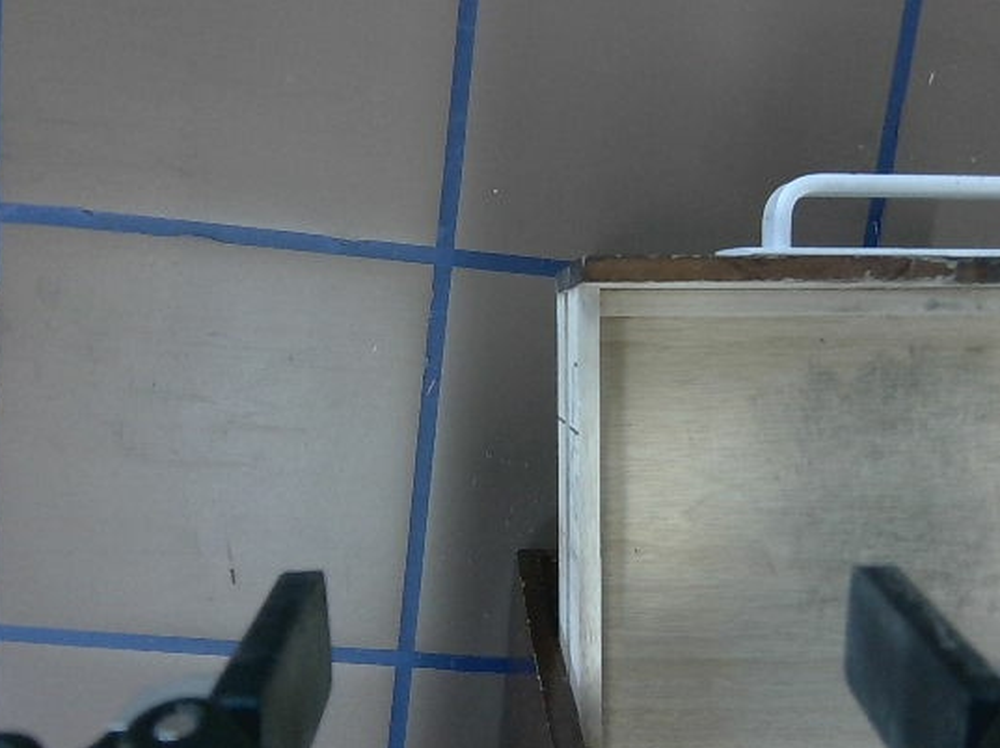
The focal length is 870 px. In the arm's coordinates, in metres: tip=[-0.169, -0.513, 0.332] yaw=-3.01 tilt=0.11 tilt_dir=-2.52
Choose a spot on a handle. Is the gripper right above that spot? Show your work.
Handle: at (818, 183)
Where the gripper would land: (502, 344)
Offset right in the picture ≈ 0.119 m
Offset up in the picture ≈ 0.079 m
Picture right, in the arm's axes = (cos(yaw), sin(yaw)) = (cos(-3.01), sin(-3.01)) = (-0.991, -0.131)
Picture up, in the arm's axes = (-sin(yaw), cos(yaw)) = (0.131, -0.991)
Move = offset right * picture right + offset up * picture up = 0.119 * (-0.991, -0.131) + 0.079 * (0.131, -0.991) = (-0.108, -0.094) m
Target = tip + move = (-0.169, -0.513) + (-0.108, -0.094) = (-0.277, -0.607) m
Length of the move = sqrt((-0.108)^2 + (-0.094)^2) = 0.143 m
Lined up (within 0.02 m)? 0.143 >= 0.02, so no
